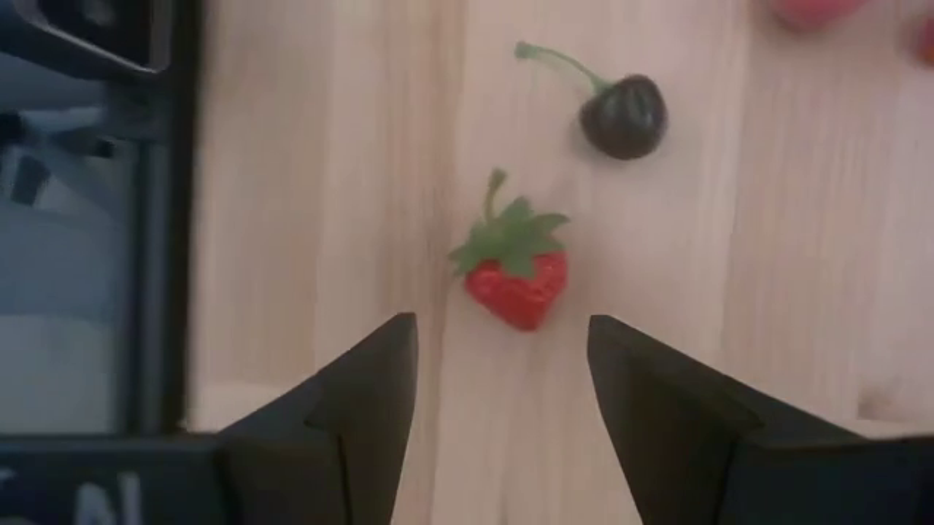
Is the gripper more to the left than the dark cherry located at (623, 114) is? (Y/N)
Y

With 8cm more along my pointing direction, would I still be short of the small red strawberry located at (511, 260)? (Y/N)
N

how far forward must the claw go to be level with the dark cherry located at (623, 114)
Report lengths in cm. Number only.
5.1

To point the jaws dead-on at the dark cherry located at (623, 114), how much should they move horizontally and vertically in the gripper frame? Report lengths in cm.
3.6 to the right; 4.7 up

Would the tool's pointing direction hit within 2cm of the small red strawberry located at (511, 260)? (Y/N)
Y

